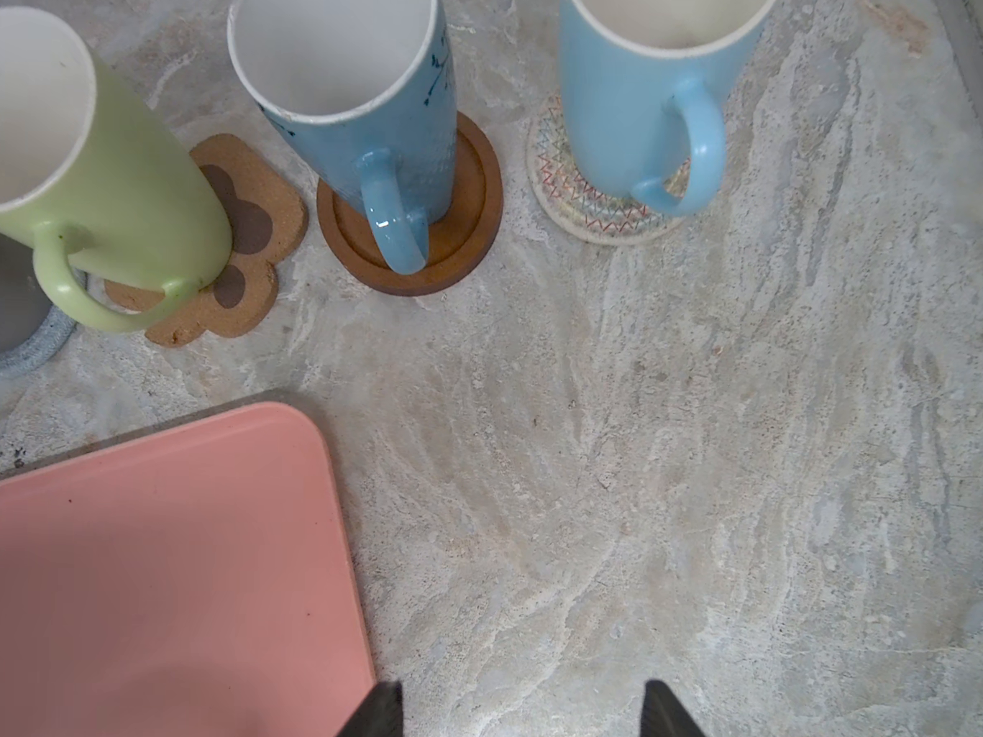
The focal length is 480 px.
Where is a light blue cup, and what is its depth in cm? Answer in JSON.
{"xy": [340, 52], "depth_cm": 22.2}
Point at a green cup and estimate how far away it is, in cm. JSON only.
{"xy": [38, 147], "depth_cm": 22.9}
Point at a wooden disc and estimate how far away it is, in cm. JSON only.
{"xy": [464, 231], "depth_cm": 27.8}
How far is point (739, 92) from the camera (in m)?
0.29
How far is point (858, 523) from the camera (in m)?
0.25
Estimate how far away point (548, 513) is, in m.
0.27
